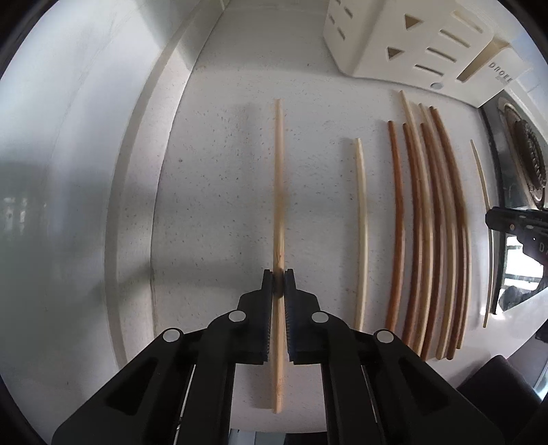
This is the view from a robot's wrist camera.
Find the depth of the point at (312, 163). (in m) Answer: 0.125
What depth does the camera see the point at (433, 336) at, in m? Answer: 0.107
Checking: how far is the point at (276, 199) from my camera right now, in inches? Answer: 4.9
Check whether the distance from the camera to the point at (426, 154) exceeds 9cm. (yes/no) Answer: Yes.
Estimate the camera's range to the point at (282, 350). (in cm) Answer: 11.3
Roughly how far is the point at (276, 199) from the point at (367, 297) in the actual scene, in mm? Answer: 82
